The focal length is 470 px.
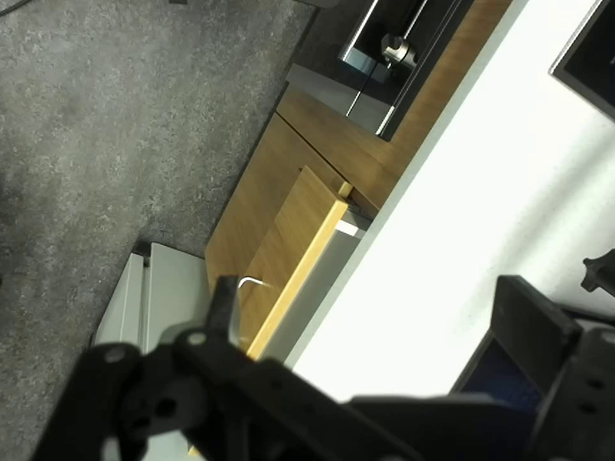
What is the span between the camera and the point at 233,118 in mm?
1344

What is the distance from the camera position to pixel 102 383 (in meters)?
0.096

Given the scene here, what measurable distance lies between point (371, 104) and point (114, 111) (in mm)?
834

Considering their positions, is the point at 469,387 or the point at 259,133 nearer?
the point at 469,387

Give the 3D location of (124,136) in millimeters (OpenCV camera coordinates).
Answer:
(-512, -263, 1283)

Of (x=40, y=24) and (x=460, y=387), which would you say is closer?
(x=460, y=387)

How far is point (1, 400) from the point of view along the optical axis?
59.93 inches

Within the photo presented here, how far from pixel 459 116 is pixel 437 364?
1.198 ft

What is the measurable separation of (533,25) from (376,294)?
13.90 inches

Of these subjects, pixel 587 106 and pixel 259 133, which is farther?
pixel 259 133

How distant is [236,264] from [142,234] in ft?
1.654

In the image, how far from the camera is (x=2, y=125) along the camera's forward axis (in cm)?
118.8

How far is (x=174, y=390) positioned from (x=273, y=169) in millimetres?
979

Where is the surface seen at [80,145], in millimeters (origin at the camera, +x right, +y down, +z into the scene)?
(-629, -238, 1261)

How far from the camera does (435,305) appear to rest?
66.0cm

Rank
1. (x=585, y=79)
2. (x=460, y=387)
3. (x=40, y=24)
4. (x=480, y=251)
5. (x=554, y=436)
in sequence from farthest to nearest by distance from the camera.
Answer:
(x=40, y=24) > (x=460, y=387) > (x=480, y=251) > (x=585, y=79) > (x=554, y=436)

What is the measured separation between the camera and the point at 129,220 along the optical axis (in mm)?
1380

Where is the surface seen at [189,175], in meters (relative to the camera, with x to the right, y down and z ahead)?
(-0.351, -0.165, 1.373)

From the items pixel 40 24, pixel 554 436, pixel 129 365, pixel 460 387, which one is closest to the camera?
pixel 554 436

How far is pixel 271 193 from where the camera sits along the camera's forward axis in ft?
3.336

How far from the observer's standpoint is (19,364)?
148.2 centimetres

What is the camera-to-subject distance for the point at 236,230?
3.781ft

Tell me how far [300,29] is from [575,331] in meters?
1.314
